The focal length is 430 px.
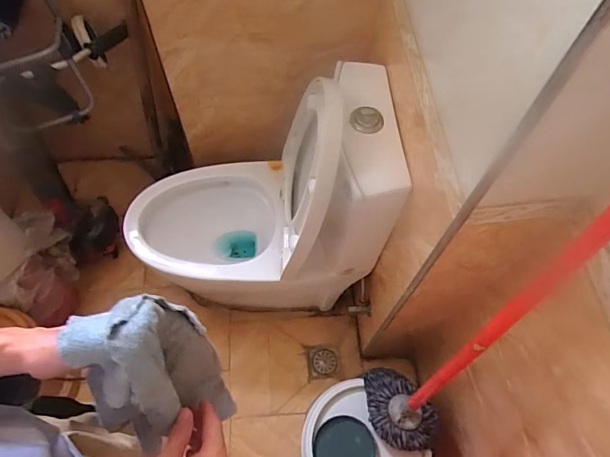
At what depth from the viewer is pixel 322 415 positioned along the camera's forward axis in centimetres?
101.6

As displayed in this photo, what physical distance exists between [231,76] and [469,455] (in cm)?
112.8

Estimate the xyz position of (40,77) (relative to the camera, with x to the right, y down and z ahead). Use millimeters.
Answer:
(-682, -391, 1098)

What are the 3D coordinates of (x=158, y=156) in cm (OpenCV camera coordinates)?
(-56.3, -27.5, 163.1)

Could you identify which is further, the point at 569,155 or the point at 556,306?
the point at 556,306

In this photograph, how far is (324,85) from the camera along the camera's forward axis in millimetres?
850

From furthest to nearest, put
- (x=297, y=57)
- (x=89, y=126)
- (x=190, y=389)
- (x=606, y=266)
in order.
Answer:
(x=89, y=126)
(x=297, y=57)
(x=606, y=266)
(x=190, y=389)

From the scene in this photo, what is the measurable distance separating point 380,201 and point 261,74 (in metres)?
0.466

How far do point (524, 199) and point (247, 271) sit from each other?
69.8cm

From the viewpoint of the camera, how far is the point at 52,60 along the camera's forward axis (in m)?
1.080

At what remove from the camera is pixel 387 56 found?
1.063 m

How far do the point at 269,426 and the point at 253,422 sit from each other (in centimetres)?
4.9

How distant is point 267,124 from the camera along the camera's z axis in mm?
1229

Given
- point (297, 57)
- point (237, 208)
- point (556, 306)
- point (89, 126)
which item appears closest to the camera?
point (556, 306)

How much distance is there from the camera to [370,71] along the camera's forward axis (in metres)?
0.927

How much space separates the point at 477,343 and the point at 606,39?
1.530ft

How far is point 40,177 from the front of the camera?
4.393 ft

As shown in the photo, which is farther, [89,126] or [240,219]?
[89,126]

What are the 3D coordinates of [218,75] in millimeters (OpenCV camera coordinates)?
(-217, -387, 1075)

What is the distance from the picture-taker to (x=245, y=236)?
4.414ft

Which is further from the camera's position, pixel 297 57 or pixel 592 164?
pixel 297 57

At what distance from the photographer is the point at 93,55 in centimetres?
110.7

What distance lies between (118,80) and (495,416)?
1.395 metres
